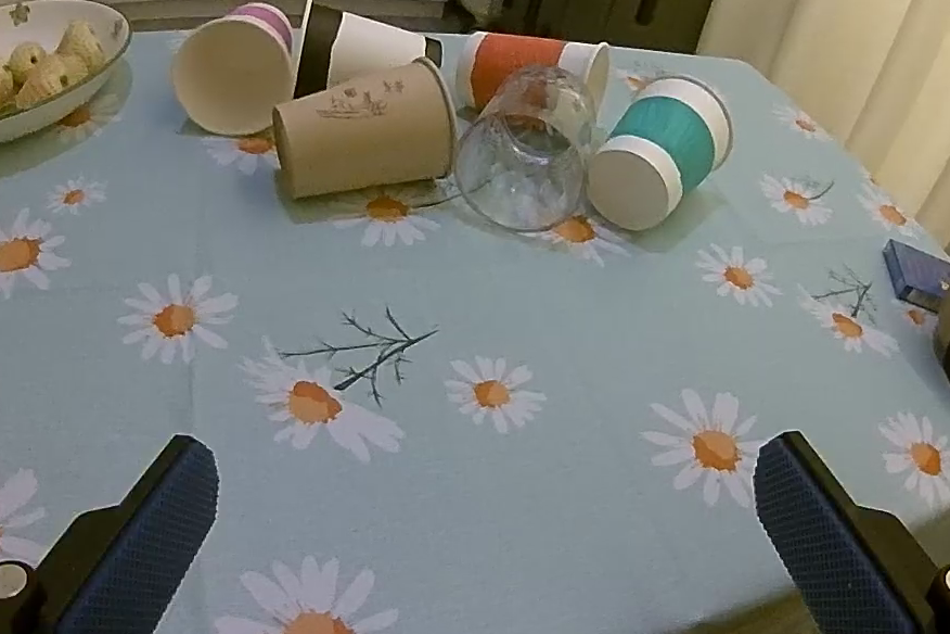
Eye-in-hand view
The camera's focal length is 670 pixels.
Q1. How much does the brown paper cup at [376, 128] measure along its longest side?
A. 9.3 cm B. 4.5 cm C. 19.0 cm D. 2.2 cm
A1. A. 9.3 cm

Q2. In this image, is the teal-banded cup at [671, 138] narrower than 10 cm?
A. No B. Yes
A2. B. Yes

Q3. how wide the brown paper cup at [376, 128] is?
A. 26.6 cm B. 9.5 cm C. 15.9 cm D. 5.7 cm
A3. D. 5.7 cm

